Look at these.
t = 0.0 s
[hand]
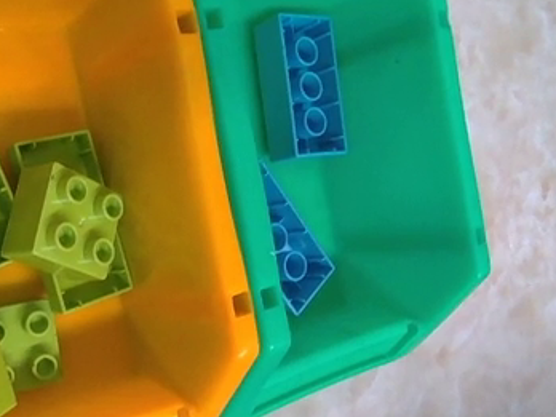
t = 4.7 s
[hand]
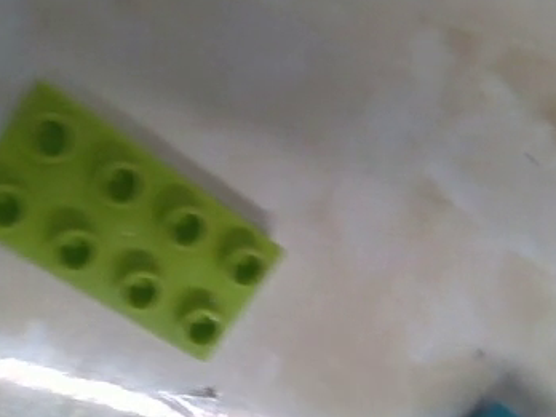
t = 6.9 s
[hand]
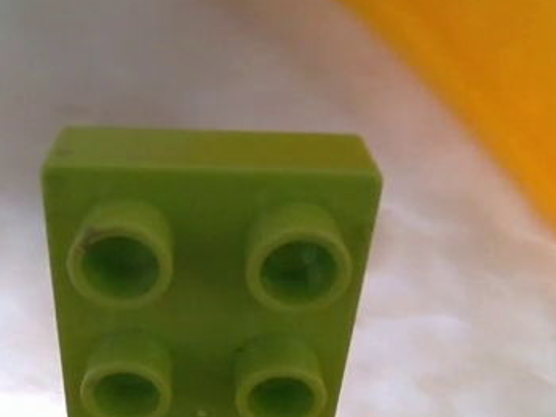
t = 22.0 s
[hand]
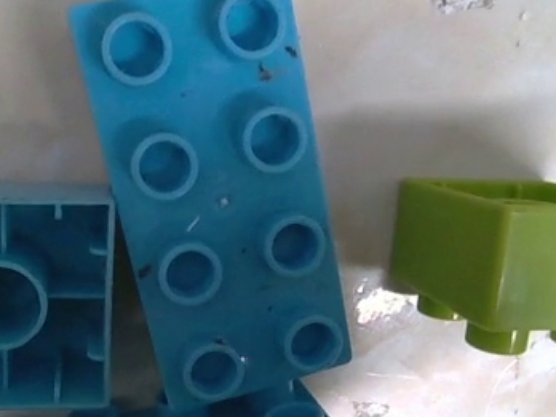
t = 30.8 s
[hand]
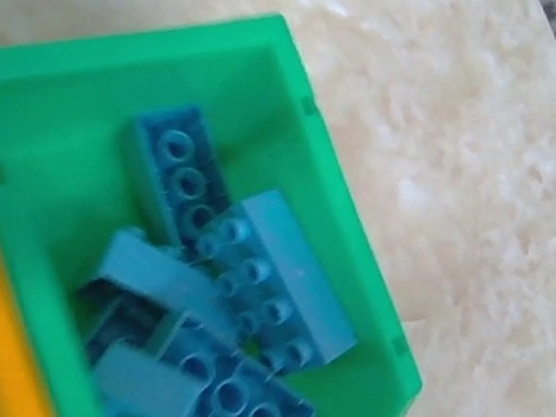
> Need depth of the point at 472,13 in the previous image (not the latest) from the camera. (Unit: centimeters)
12.2
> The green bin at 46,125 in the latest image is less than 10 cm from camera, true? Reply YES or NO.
NO.
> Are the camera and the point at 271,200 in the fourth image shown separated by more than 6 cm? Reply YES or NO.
YES.
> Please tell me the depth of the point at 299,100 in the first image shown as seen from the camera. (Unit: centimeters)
29.5
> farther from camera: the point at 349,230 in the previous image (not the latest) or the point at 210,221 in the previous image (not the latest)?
point at 349,230 in the previous image (not the latest)
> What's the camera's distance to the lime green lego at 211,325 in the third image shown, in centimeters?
6.7
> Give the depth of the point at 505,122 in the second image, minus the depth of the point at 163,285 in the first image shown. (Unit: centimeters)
-5.6
